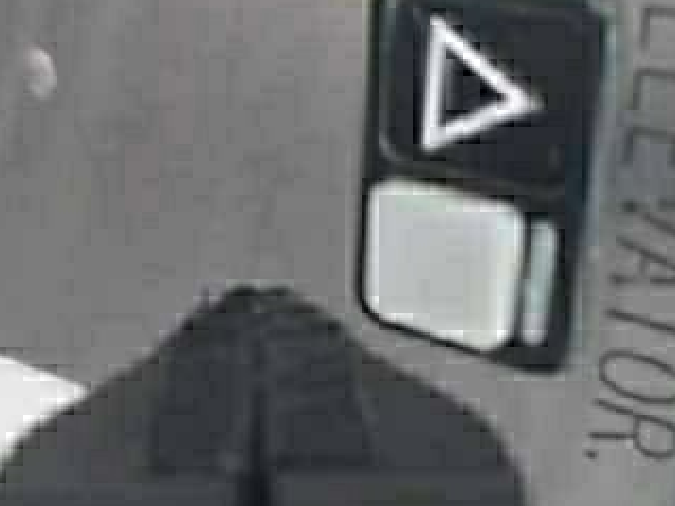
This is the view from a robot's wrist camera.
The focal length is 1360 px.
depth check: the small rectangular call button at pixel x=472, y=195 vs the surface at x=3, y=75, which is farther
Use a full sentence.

For the small rectangular call button at pixel x=472, y=195 versus the surface at x=3, y=75, the deeper object is the surface at x=3, y=75.

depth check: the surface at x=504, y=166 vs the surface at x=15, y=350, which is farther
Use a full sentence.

For the surface at x=504, y=166 versus the surface at x=15, y=350, the deeper object is the surface at x=15, y=350.

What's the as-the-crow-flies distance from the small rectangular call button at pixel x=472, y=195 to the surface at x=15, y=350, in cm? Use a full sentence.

The distance of the small rectangular call button at pixel x=472, y=195 from the surface at x=15, y=350 is about 11.7 cm.

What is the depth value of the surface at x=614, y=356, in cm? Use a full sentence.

The camera sees the surface at x=614, y=356 at a depth of 20.2 cm.

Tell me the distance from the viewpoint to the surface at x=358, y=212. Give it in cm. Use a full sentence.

Along the camera's viewing axis, the surface at x=358, y=212 is 21.8 cm out.

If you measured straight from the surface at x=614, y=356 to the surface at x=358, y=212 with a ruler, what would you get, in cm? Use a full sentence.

As the crow flies, the surface at x=614, y=356 to the surface at x=358, y=212 is 4.6 cm.

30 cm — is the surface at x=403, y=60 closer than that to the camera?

yes

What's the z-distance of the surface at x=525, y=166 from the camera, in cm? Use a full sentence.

The surface at x=525, y=166 is at a depth of 19.8 cm.

